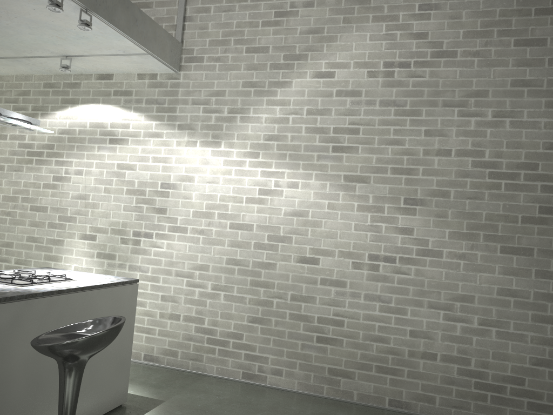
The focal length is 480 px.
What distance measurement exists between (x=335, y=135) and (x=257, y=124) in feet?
2.55

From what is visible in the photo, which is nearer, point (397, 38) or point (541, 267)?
point (541, 267)

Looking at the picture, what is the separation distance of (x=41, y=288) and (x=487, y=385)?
347 centimetres

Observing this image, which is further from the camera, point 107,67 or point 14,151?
point 14,151

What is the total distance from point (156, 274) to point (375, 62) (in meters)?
2.97

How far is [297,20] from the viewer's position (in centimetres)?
463

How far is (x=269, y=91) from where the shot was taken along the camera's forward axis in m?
4.67

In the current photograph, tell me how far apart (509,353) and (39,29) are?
15.7 feet

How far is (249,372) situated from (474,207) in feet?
8.29

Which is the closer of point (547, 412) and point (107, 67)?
point (547, 412)

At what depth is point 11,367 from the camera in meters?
2.65

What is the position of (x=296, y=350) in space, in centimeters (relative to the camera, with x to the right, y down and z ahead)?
(18, 132, 441)

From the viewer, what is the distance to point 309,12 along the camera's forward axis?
15.1ft

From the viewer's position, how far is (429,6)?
4280 millimetres

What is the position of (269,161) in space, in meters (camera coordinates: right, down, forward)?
(-0.07, -0.44, 4.61)

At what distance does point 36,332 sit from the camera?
111 inches

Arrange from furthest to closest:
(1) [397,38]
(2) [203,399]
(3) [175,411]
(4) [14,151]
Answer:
(4) [14,151]
(1) [397,38]
(2) [203,399]
(3) [175,411]

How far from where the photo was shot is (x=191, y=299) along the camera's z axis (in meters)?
4.75

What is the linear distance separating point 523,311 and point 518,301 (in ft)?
0.29

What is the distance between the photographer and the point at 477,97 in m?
4.11

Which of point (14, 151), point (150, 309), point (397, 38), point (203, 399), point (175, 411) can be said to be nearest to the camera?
point (175, 411)

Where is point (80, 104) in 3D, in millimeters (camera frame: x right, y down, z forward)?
(-2171, -1138, 5296)

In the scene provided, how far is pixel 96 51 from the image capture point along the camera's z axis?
456 cm
